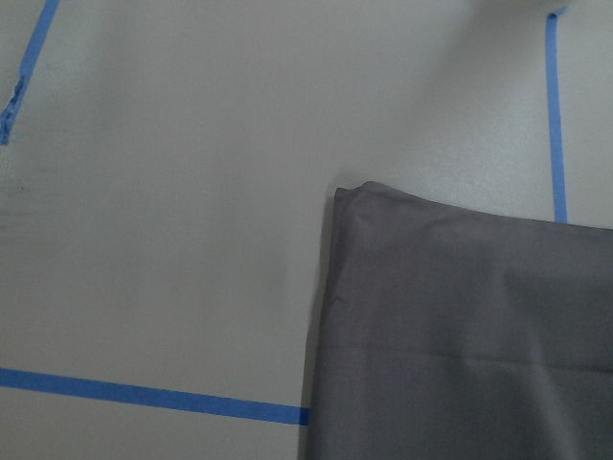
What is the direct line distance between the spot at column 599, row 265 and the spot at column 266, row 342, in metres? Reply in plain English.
Measured in 3D, the distance from the spot at column 599, row 265 to the spot at column 266, row 342 is 0.244 meters.
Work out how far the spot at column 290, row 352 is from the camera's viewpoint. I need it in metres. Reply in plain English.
The camera sees the spot at column 290, row 352 at a depth of 0.280 meters.
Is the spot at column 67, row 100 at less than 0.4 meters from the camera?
Yes.
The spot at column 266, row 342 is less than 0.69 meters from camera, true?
Yes.
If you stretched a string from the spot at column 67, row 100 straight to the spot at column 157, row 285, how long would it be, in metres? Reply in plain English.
The spot at column 67, row 100 and the spot at column 157, row 285 are 0.150 meters apart.
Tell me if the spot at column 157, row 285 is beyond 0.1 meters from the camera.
Yes.
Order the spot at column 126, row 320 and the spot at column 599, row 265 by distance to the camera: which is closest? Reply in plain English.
In this photo, of the spot at column 126, row 320 and the spot at column 599, row 265, the one closer to the camera is the spot at column 126, row 320.
